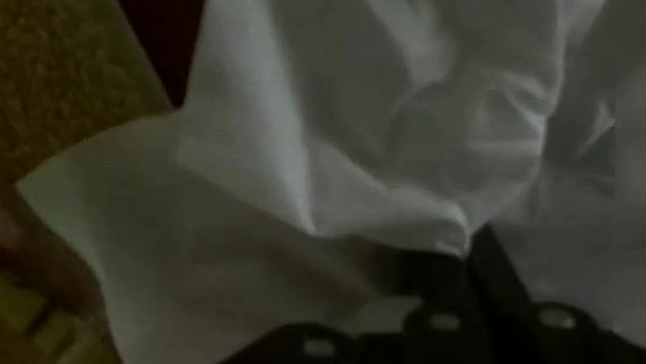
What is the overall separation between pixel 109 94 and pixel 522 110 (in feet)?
0.250

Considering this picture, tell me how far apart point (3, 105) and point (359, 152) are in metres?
0.070

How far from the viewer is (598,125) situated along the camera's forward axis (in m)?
0.159

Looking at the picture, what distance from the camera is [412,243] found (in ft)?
0.486

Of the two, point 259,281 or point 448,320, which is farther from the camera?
point 259,281

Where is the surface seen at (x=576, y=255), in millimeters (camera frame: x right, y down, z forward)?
(45, 13, 164)

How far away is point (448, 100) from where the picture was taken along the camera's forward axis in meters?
0.144

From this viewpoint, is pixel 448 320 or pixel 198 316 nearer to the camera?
pixel 448 320

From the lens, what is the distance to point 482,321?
0.131m

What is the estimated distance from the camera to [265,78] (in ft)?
0.461

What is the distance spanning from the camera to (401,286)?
0.508 ft

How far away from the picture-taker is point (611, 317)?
15.8 centimetres

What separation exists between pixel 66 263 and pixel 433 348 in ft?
0.273

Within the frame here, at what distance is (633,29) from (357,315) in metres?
0.067

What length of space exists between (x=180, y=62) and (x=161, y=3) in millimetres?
12

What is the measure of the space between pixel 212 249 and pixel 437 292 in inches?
1.63

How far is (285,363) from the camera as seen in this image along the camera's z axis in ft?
0.380

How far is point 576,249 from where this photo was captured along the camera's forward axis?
0.164 metres

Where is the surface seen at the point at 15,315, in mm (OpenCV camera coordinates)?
(-59, 25, 172)

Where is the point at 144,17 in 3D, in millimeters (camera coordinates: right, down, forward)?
(-34, -31, 170)
